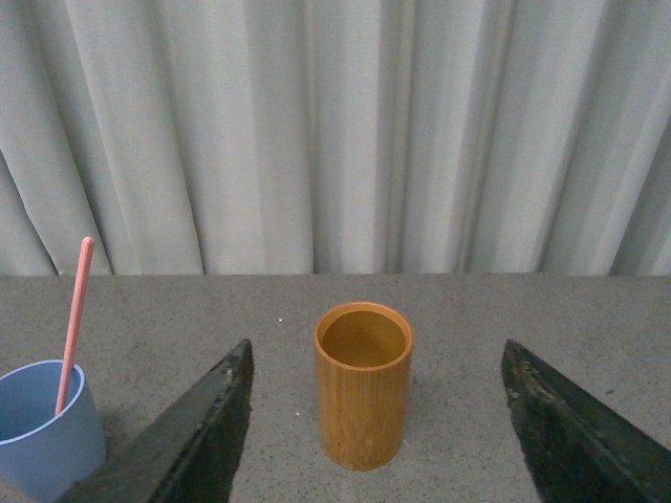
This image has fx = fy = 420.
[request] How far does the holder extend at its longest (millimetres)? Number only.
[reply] 148
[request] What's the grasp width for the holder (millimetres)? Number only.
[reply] 74
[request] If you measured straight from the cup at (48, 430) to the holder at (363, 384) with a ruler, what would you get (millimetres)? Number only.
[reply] 225
